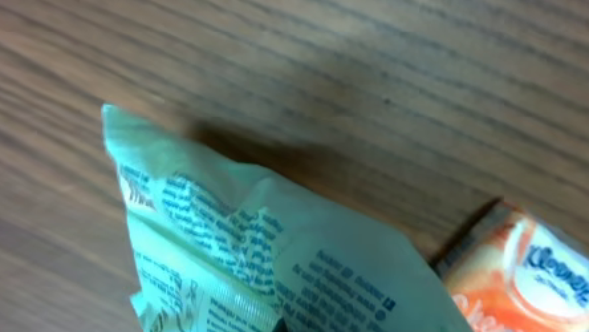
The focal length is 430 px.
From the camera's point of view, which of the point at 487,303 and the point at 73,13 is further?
the point at 73,13

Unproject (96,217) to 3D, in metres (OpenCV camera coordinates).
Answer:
(-0.079, 0.021, 0.177)

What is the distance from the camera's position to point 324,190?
167mm

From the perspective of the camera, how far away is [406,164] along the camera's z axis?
162mm

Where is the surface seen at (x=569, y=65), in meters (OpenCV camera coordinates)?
(0.102, -0.037, 0.152)

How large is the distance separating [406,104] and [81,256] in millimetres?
143

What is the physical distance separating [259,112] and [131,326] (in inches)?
4.11

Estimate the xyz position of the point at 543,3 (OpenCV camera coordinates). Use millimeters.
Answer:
(90, -59, 150)

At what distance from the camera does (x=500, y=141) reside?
0.158m

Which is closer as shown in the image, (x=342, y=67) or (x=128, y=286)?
(x=342, y=67)

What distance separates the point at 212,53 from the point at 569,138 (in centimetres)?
13.8

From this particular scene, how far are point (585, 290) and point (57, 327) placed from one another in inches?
8.19

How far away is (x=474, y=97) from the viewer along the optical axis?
15.7 cm

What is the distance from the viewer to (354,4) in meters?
0.156

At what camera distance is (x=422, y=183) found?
0.535ft

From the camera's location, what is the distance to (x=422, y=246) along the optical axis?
0.545ft

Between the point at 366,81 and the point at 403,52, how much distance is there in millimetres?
17

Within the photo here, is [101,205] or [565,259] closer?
[565,259]

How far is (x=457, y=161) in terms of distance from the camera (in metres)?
0.161

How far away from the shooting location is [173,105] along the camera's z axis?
0.550 feet
